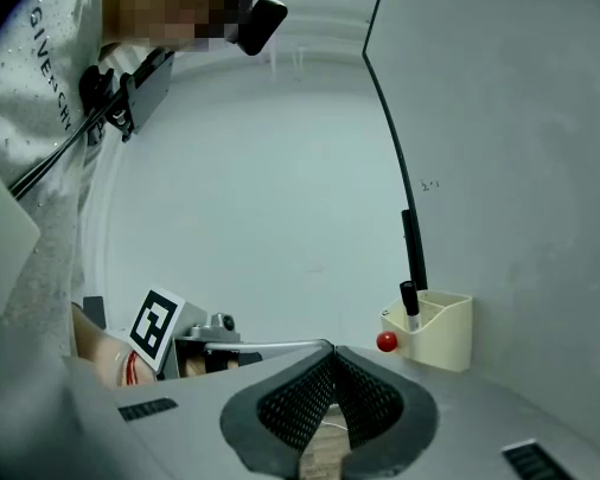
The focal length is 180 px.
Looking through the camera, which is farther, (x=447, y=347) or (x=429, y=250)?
(x=429, y=250)

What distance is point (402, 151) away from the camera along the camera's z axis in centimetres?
33.8

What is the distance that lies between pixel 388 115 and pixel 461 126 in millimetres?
261

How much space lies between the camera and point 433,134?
0.232m

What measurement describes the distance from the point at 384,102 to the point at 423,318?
520 mm

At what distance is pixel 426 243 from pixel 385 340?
196 millimetres

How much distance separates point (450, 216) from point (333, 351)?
0.883ft

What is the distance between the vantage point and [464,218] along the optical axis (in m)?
0.190

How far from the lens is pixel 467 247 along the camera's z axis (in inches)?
7.27

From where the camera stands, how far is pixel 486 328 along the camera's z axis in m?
0.138

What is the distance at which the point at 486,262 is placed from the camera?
15.1cm

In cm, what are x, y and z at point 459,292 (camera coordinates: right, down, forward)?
(23.9, 7.7, 19.8)

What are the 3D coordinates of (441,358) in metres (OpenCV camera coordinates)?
(0.174, 0.150, 0.152)

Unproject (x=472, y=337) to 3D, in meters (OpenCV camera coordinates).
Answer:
(0.237, 0.136, 0.157)

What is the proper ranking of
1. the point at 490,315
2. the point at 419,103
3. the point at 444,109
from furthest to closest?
the point at 419,103, the point at 444,109, the point at 490,315

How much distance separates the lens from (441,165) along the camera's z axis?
22.5 cm

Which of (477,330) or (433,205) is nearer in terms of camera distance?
(477,330)

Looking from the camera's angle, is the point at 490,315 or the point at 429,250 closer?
the point at 490,315

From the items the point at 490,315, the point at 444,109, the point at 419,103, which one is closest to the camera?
the point at 490,315

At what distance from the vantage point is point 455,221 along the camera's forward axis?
0.677 feet

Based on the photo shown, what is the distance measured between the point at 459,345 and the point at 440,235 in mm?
177

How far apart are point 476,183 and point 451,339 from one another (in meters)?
0.211

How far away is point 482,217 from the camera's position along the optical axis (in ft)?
0.519
